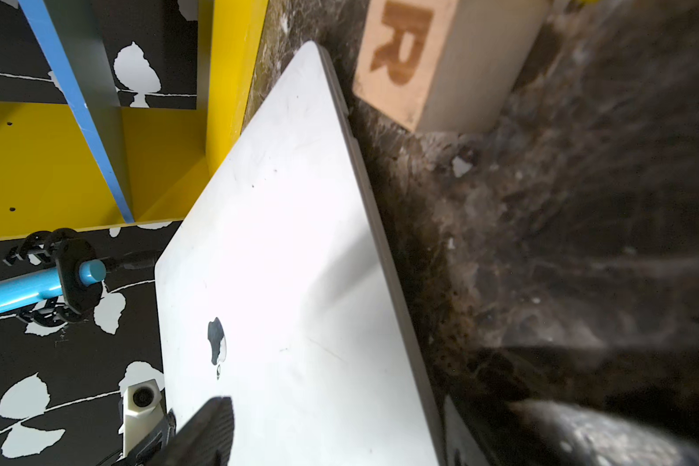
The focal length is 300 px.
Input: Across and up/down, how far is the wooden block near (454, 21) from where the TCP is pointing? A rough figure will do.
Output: 1 inch right, then 4 inches up
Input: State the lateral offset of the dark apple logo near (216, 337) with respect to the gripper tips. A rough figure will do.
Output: 3 inches left
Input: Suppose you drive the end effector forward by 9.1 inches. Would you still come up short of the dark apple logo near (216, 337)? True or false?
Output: False
